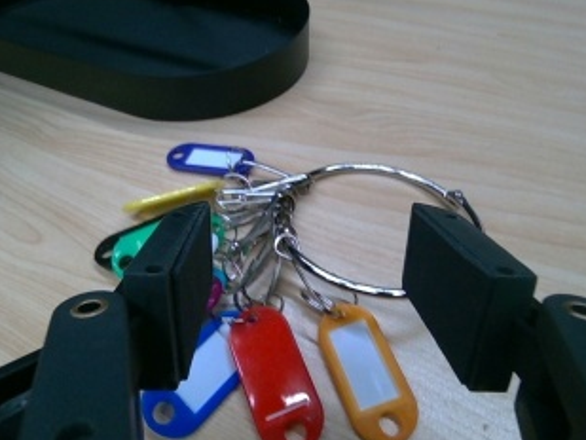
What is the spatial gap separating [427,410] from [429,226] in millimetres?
72

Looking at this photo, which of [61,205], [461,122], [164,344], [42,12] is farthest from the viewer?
[42,12]

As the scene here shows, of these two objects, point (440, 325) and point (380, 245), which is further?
point (380, 245)

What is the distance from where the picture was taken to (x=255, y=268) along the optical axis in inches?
6.32

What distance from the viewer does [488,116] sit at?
0.784 feet

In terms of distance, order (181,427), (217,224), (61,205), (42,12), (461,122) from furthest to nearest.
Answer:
(42,12)
(461,122)
(61,205)
(217,224)
(181,427)

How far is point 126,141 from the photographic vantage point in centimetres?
22.7

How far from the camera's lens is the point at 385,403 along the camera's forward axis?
0.13m

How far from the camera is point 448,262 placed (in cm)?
8.7

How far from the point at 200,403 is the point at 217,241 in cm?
6.2

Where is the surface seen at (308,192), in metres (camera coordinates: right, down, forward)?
(0.007, -0.013, 0.198)

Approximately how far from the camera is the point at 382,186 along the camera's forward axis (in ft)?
0.66

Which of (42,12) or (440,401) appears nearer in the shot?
(440,401)

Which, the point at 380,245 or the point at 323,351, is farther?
the point at 380,245

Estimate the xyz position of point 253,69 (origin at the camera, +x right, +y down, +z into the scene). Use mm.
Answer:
(-22, -84, 228)

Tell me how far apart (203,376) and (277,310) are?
0.03m

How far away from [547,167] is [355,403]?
157 millimetres

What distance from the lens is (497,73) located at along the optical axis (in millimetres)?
271

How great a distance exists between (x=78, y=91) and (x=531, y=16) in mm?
337

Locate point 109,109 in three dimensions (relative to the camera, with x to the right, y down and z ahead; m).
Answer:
(-0.113, -0.068, 0.248)

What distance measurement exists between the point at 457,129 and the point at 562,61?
0.11m

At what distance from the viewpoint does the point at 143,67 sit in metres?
0.28

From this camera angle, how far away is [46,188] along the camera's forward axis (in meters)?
0.20
